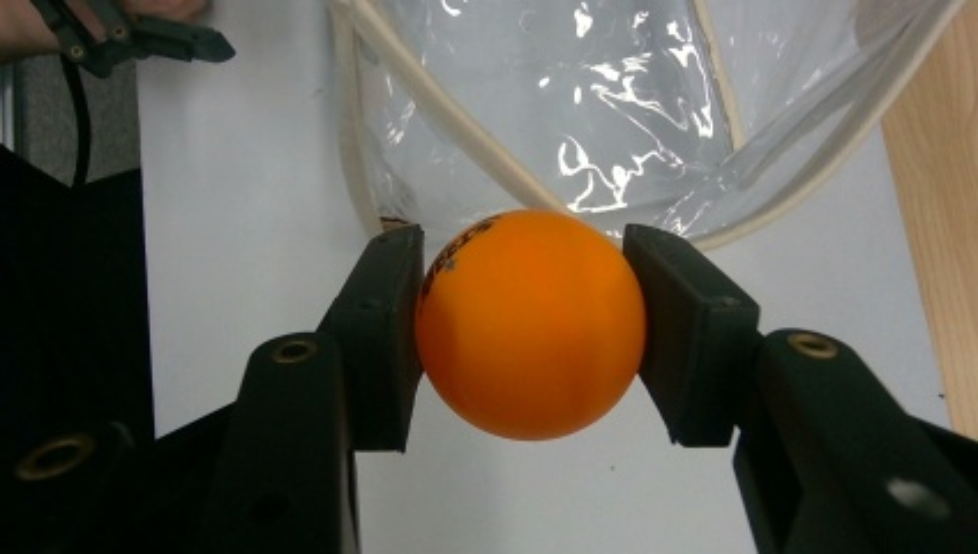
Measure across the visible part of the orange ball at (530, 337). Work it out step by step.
True size ~ 4.4 cm
Edge pixels: (530, 211), (530, 439)
Size in pixels = 439 - 211 = 228 px
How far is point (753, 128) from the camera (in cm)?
32.2
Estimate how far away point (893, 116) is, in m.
0.331
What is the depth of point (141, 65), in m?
0.358
